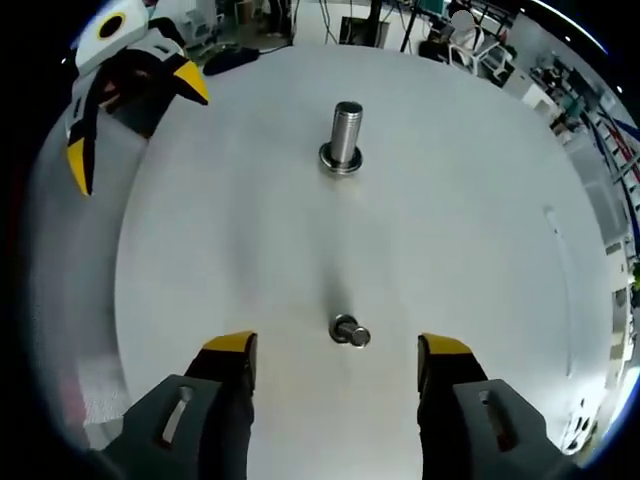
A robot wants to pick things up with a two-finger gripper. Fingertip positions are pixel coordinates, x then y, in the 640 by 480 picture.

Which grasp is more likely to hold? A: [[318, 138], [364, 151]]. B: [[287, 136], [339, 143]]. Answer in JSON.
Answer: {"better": "A", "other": "finger_hits_object"}

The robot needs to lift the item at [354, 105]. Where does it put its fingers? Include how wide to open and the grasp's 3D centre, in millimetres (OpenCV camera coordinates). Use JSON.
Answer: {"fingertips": [[317, 136], [370, 145]], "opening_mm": 41, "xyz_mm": [13, -80, 150]}

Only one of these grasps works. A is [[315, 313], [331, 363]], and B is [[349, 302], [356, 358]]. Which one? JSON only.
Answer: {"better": "B", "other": "slips"}

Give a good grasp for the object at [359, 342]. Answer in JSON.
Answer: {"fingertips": [[339, 306], [355, 355]]}

